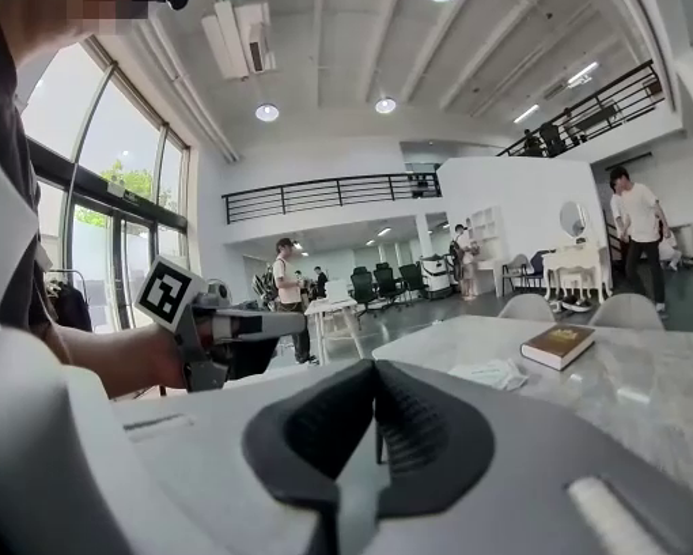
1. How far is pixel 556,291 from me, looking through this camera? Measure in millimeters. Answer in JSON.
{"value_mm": 2499}
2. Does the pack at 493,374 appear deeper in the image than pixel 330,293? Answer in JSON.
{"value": false}
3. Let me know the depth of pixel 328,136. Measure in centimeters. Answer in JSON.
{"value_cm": 526.0}
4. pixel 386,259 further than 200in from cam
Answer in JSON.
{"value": true}
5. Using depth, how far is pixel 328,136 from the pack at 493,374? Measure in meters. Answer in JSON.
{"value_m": 6.595}
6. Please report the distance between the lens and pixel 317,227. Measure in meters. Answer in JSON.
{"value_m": 5.228}
